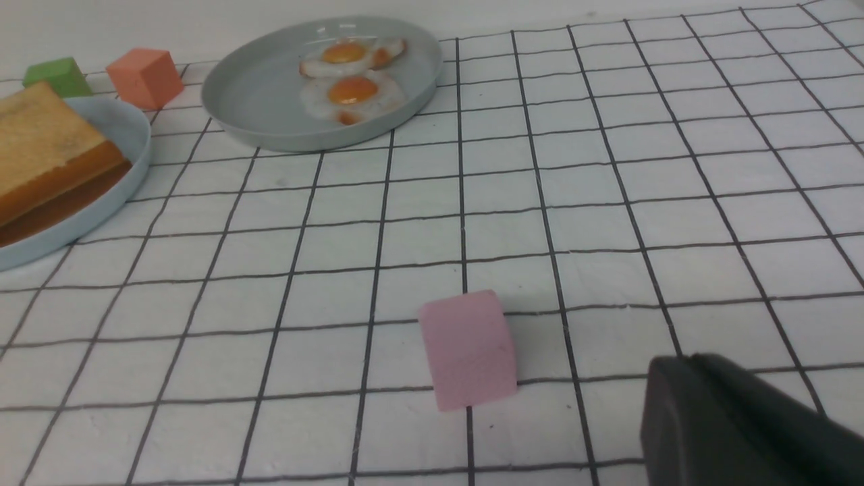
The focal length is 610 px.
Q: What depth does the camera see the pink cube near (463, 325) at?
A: 25.7cm
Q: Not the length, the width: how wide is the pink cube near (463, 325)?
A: 3.6cm
